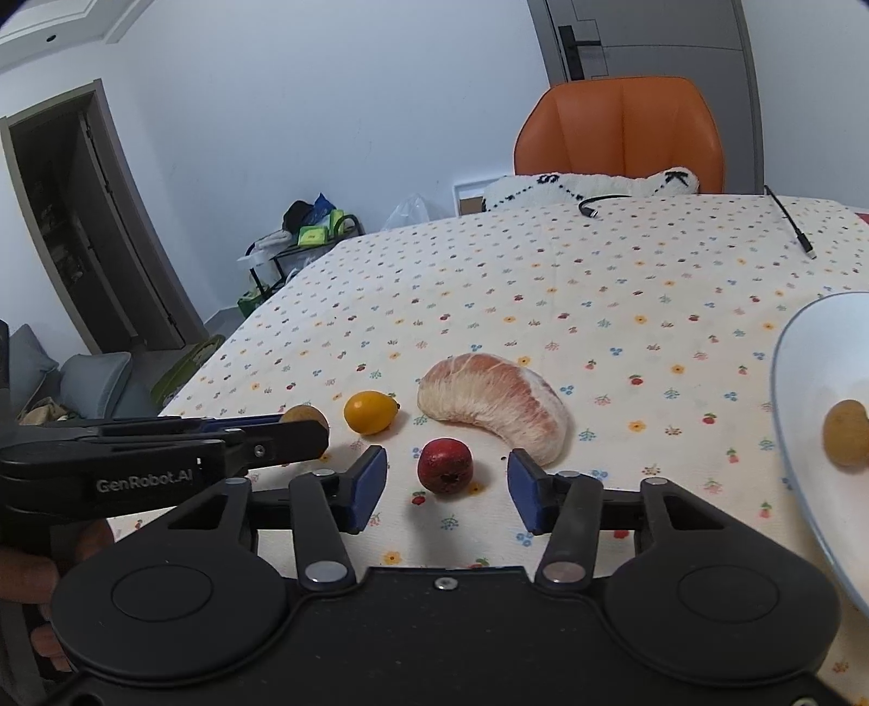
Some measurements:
Q: To grasp the small orange citrus near [371, 411], what opening width is needed?
Options: 0.6 inches | 1.0 inches
A: 1.0 inches
Q: What's the small dark red fruit near [444, 466]'s width? [inches]
A: 0.9 inches
Q: Using depth, how far is the small dark red fruit near [444, 466] from the peeled pomelo segment near [497, 399]?
Options: 0.8 inches | 1.2 inches | 0.5 inches | 1.8 inches
A: 1.8 inches
Q: Depth estimate for the peeled pomelo segment near [497, 399], please.
Options: 7.5 inches | 4.0 inches
A: 7.5 inches
